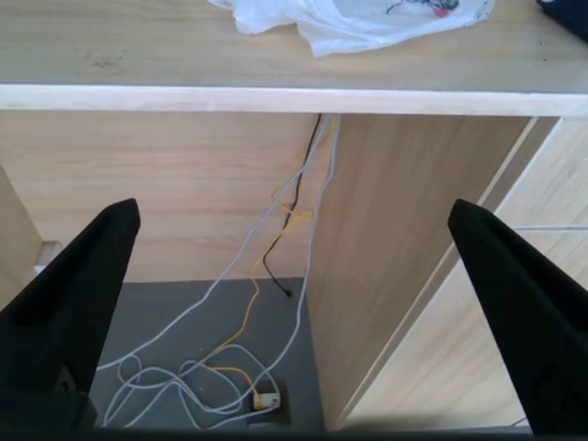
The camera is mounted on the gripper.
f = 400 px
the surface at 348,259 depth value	81.7 cm
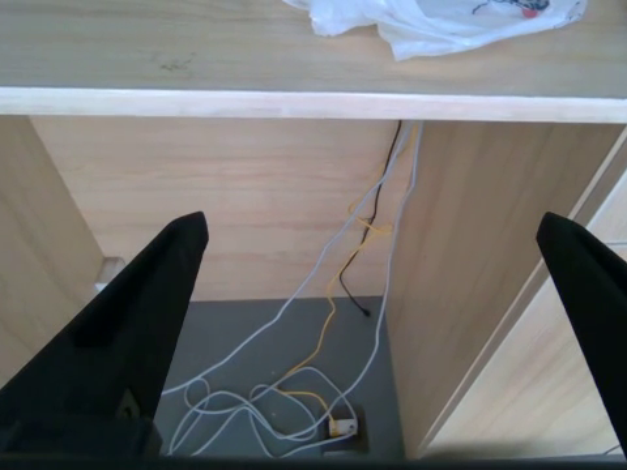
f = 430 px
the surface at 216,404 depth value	107.2 cm
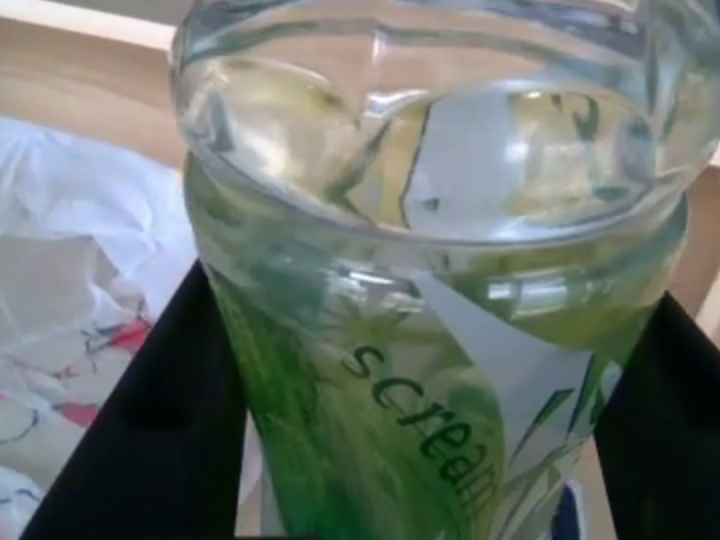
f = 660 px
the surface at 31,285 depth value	45.2 cm
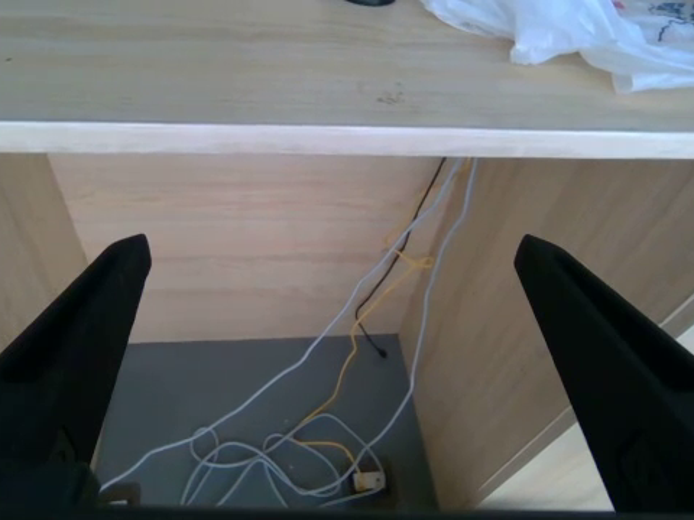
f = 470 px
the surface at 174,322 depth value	113.2 cm
